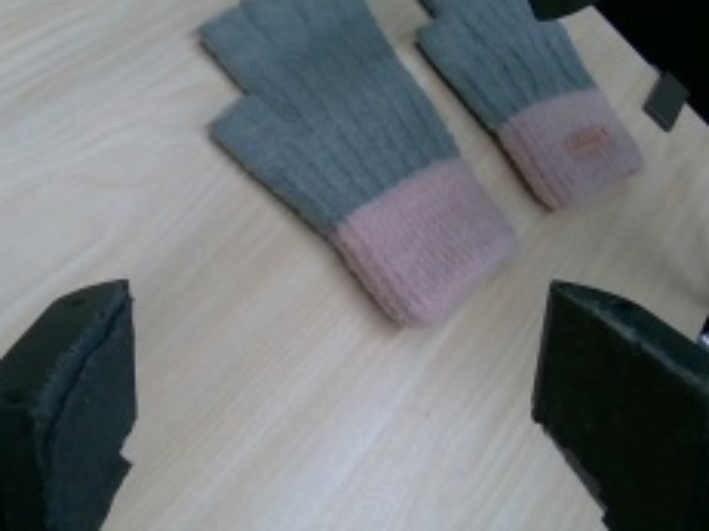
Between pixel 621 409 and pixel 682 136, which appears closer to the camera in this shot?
pixel 621 409

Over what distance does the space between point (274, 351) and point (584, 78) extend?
24.2 cm

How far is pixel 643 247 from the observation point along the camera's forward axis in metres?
0.367

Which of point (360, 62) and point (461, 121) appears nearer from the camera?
point (360, 62)

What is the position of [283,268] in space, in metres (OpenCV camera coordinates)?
(-0.028, 0.001, 0.260)

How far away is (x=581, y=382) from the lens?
0.095m

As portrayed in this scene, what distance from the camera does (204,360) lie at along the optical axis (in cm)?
23.0

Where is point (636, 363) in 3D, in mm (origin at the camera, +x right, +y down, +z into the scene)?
(33, 12, 83)

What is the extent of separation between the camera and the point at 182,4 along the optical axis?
285mm

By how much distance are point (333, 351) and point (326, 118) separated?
0.099 meters

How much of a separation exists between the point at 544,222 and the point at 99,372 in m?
0.287

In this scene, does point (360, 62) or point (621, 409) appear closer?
point (621, 409)

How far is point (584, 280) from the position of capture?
33.7cm

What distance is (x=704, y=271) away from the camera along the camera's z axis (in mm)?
384

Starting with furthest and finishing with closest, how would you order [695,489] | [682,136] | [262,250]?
[682,136] > [262,250] > [695,489]

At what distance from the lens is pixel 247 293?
248 millimetres

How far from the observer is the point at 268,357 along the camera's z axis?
0.796 ft

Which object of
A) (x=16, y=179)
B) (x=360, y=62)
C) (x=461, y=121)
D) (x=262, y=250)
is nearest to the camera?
(x=16, y=179)

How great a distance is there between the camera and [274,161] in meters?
0.265

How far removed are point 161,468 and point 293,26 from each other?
0.197 metres

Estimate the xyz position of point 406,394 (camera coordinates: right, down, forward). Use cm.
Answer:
(2.0, 5.1, 26.4)

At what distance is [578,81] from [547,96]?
0.031 m

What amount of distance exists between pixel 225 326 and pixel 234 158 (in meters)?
0.072
